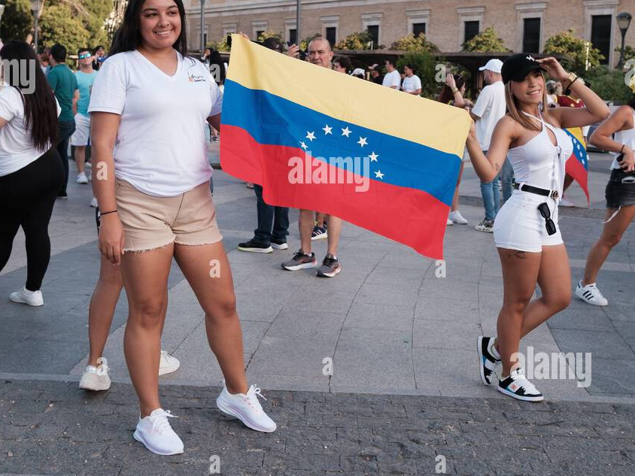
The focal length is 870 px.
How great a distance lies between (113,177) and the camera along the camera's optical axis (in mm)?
3557

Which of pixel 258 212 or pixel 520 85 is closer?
pixel 520 85

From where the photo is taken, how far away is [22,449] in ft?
12.3

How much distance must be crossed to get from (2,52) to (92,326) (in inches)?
96.6

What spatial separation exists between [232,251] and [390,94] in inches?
165

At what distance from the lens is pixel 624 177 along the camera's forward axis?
6595mm

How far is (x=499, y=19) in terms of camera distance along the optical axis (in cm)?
4271

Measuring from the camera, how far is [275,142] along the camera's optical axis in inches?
164

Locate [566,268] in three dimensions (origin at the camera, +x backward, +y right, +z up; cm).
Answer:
(-452, 130, -16)

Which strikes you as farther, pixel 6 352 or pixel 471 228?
pixel 471 228

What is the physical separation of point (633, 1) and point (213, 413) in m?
37.6

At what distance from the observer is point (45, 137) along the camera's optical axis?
19.0 feet

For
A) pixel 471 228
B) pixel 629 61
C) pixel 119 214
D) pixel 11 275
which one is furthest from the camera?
pixel 629 61

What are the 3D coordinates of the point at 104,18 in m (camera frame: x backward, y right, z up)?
(-57.11, -14.00, 14.47)

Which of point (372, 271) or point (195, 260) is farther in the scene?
point (372, 271)

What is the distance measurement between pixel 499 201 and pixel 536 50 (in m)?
32.9

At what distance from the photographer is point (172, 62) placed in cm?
371

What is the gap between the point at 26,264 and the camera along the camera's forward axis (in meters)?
7.06

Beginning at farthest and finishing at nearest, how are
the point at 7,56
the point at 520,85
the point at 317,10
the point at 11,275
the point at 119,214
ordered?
1. the point at 317,10
2. the point at 11,275
3. the point at 7,56
4. the point at 520,85
5. the point at 119,214

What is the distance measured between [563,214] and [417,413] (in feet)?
25.6

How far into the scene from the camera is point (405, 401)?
4.49 meters

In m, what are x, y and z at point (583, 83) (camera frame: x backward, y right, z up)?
(-4.80, 1.48, 0.86)

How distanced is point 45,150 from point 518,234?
3241mm
